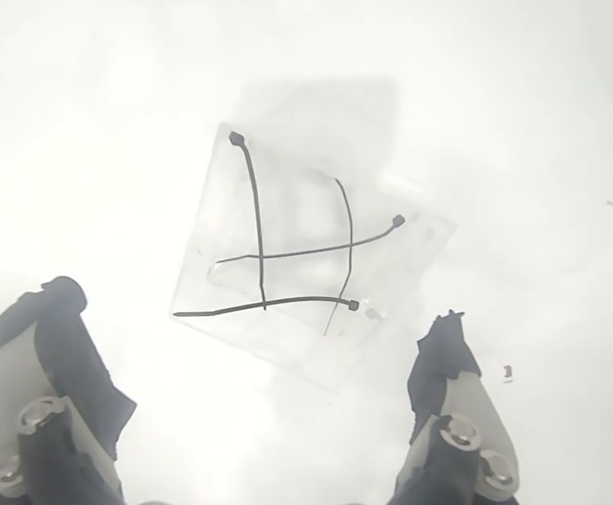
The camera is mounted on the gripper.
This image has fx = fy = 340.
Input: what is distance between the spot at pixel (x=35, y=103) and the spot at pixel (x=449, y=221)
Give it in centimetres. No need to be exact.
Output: 23cm
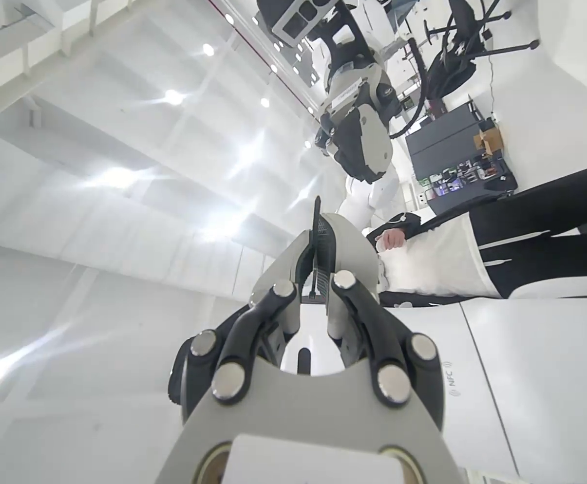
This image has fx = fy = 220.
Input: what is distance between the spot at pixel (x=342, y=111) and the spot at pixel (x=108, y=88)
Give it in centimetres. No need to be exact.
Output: 589cm
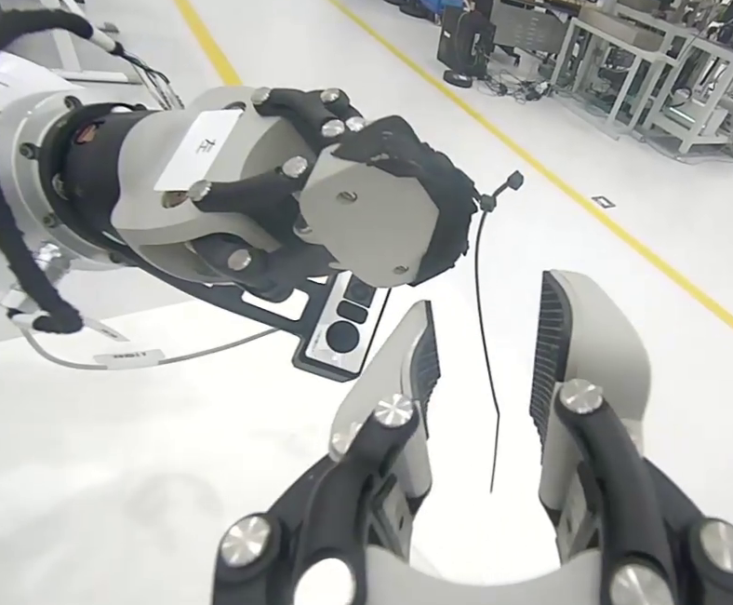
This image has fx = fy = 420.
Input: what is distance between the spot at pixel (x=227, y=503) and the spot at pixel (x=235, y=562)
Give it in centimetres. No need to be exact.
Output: 34cm
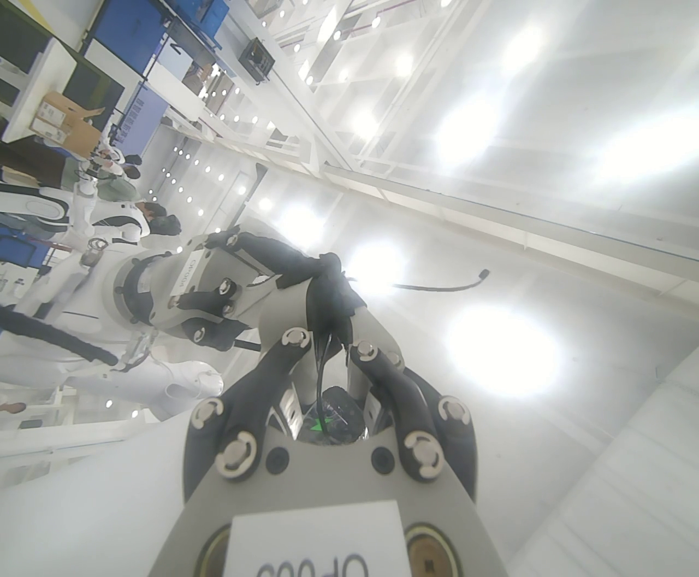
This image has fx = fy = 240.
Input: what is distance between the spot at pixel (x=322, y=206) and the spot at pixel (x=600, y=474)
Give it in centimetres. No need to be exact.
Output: 688cm
